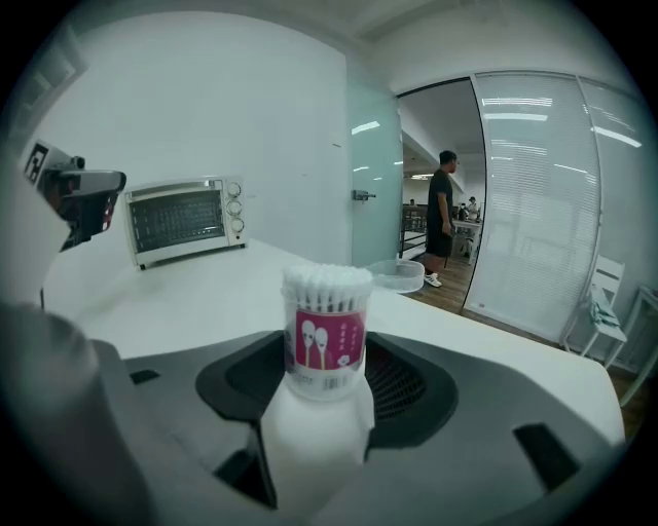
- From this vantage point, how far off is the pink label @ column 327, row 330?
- 2.8 in
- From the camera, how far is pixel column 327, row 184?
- 43.6 in
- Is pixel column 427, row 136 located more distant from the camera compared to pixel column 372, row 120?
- Yes
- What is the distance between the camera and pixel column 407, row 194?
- 142.2 in
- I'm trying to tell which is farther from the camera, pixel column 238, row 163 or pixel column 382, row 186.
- Pixel column 382, row 186
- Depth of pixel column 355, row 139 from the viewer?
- 39.6 in
